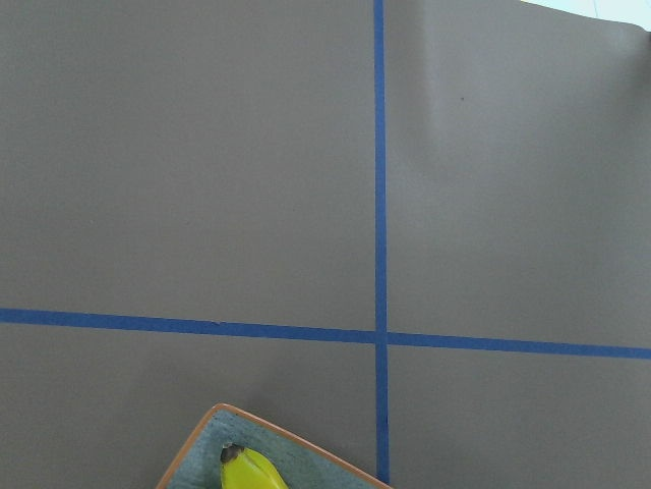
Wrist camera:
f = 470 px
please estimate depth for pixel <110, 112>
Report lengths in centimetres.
39.4

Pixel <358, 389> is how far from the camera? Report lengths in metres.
0.378

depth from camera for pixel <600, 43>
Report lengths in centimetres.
56.6

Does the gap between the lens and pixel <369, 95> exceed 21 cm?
yes

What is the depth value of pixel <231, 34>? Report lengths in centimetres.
44.4

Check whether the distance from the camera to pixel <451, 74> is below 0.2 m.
no

